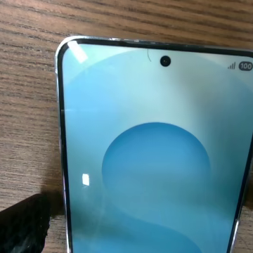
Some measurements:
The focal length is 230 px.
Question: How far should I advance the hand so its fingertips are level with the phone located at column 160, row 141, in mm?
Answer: 5 mm

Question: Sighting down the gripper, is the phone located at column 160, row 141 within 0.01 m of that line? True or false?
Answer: false

